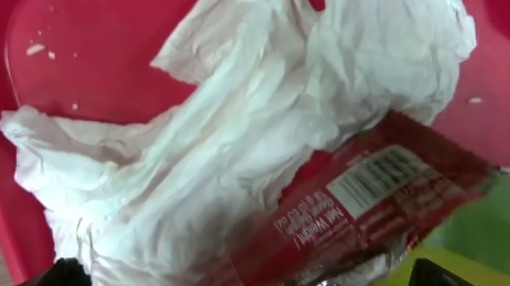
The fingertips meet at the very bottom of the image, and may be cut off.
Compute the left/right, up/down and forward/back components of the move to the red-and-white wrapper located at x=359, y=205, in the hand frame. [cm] 3.6 centimetres right, then 0.5 centimetres up, then 2.6 centimetres forward
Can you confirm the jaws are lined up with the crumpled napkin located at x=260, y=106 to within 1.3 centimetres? no
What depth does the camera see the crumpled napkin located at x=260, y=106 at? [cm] approximately 13.0 centimetres
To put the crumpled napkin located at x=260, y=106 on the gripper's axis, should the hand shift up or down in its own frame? up
